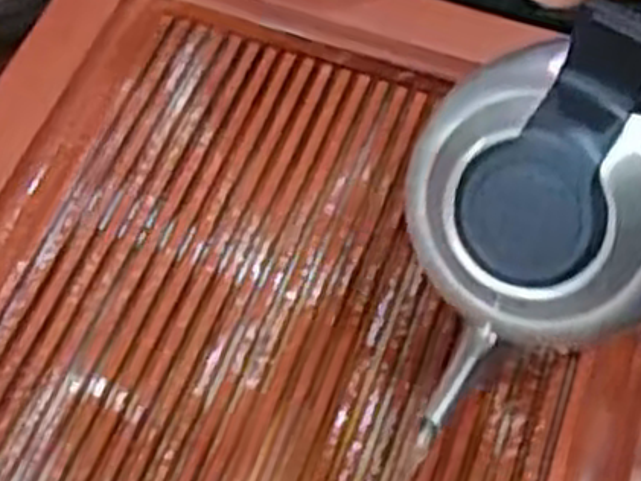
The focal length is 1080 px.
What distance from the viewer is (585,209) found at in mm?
420

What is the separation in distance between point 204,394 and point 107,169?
158 millimetres

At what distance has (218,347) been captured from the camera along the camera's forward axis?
610mm

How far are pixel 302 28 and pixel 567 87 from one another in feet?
1.039

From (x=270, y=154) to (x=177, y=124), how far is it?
6.2cm

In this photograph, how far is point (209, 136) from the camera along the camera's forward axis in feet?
2.189

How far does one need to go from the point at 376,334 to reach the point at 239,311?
0.079 meters

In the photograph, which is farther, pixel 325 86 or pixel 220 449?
pixel 325 86

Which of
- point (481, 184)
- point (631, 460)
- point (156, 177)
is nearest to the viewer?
point (481, 184)

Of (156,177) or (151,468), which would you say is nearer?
(151,468)

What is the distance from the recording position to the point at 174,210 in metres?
0.648

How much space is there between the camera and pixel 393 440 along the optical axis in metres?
0.585

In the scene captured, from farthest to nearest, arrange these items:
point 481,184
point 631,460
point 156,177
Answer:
point 156,177, point 631,460, point 481,184

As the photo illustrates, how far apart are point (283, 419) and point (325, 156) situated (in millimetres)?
167

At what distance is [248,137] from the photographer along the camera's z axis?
2.194ft

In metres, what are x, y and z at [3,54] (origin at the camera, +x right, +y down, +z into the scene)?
(-0.220, -0.130, 0.738)

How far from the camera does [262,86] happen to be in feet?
2.259

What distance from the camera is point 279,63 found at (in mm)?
697

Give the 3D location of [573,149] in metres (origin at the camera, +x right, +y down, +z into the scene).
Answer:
(0.099, -0.036, 0.419)

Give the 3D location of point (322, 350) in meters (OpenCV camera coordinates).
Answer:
(0.001, 0.061, 0.609)

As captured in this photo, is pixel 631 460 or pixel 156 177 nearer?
pixel 631 460

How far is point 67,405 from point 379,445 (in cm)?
17.0

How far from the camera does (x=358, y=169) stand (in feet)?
2.164
